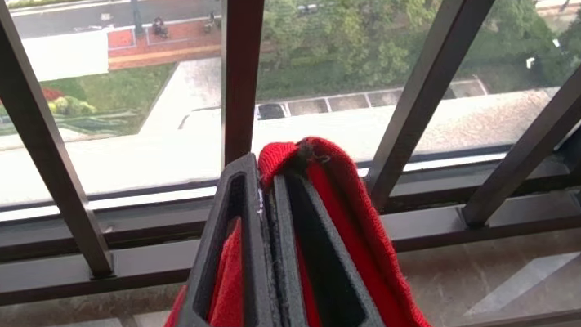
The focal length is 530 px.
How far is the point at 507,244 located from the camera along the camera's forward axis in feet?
2.123

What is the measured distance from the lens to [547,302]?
0.614m

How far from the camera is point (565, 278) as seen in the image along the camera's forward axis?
0.632 meters

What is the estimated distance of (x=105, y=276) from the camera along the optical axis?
0.500 m

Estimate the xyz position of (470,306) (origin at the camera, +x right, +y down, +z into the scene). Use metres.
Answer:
(0.193, 0.157, 0.600)

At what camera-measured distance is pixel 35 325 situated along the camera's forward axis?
531 millimetres

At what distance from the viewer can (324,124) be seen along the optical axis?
577 mm

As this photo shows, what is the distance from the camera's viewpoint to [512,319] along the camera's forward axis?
1.976 feet

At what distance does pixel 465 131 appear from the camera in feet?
2.113

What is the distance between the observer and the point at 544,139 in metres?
0.461
